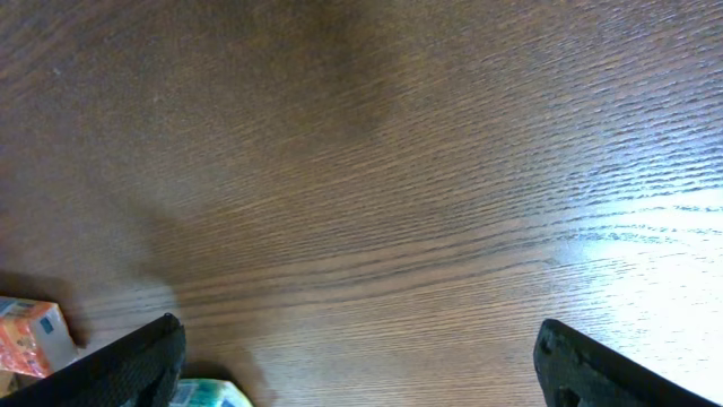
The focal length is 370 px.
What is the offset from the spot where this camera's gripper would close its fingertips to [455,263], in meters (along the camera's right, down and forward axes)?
(0.048, -0.004, 0.085)

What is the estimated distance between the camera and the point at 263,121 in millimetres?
173

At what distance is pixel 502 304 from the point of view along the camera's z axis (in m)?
0.18

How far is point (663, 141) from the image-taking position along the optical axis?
138 mm

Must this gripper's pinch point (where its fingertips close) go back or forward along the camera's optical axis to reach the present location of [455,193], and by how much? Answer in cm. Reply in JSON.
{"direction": "forward", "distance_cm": 7.0}

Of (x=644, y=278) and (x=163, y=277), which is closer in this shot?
(x=644, y=278)

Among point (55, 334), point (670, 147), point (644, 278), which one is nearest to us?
point (670, 147)

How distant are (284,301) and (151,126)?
0.393 ft

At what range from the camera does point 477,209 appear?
166 millimetres

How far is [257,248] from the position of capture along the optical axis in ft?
0.67

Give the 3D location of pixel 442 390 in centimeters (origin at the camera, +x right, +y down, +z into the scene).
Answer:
(5.0, 11.2, 21.7)

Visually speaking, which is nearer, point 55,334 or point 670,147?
point 670,147

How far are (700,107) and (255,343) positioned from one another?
25.2cm

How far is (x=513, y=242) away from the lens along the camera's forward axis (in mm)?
168

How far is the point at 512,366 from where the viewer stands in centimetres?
19.7

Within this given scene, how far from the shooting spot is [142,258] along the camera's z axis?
0.757 feet

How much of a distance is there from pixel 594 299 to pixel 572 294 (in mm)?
10

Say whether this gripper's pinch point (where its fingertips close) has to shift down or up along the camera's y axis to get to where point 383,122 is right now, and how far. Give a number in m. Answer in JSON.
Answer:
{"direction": "up", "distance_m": 0.069}

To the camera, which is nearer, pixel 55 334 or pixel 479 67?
pixel 479 67

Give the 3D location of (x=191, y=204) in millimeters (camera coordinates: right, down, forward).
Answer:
(-93, 1, 203)

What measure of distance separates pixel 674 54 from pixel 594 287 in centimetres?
10.0

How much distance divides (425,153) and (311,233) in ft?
0.24

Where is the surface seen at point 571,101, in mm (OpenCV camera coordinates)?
(82, -39, 140)

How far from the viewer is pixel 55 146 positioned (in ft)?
0.69

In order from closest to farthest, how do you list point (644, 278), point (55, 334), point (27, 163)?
point (644, 278) → point (27, 163) → point (55, 334)

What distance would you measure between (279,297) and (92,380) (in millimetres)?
155

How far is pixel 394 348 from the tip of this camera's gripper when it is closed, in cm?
12.9
